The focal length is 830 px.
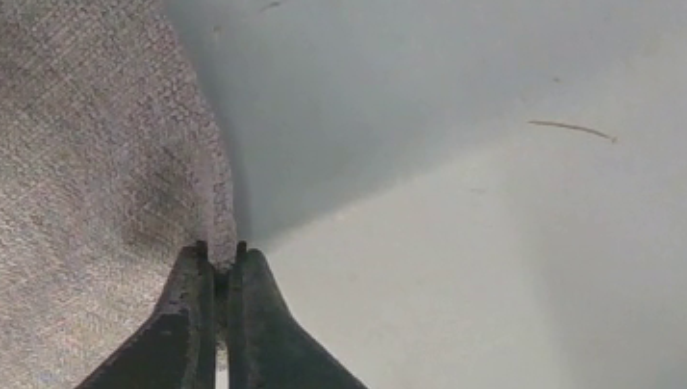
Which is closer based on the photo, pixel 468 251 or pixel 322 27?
pixel 322 27

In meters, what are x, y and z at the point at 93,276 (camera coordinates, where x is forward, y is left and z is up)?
(0.156, 0.049, -0.016)

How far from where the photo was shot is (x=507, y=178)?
14.8cm

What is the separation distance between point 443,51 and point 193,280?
0.172ft

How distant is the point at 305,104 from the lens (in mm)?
136

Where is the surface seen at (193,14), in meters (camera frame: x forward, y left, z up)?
(0.125, 0.023, 0.028)

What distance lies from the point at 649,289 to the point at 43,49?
0.12 meters

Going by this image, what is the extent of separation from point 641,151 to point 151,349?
0.301ft

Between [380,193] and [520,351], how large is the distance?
5.1 centimetres

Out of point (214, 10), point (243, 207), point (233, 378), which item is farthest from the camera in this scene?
point (243, 207)

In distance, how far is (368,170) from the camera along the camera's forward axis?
0.14 metres

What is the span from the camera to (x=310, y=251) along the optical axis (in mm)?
154

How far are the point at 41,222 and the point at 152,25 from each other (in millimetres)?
46

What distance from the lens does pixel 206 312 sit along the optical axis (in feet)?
0.37

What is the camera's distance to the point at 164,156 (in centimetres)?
14.0

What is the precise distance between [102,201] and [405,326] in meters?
0.07

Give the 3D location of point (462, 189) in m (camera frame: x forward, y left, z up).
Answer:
(0.149, -0.020, 0.001)

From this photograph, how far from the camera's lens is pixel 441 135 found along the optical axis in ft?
0.46

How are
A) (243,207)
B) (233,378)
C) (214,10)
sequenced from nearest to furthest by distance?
1. (233,378)
2. (214,10)
3. (243,207)

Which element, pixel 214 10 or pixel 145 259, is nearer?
pixel 214 10

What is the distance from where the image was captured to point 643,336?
174 mm

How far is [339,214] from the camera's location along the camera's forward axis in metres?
0.15

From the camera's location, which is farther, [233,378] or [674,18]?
[674,18]
